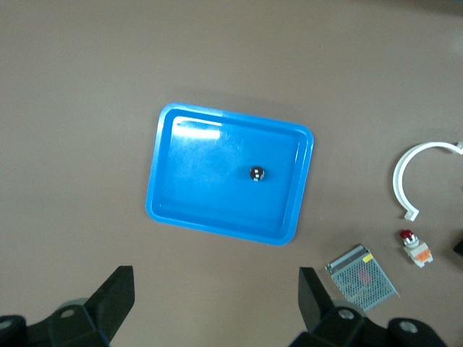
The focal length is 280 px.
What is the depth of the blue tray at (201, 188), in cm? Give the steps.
Real size ≈ 33.3 cm
Edge pixels: (153, 160), (303, 187)
Apparent size = √((303 - 153)² + (187 - 160)²) = 152 px
Distance from the camera = focal length × real size / apparent size = 280 × 33.3 / 152 = 61.3 cm
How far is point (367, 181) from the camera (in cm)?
62.3
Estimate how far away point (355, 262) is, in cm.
60.3
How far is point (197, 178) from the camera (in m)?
0.638
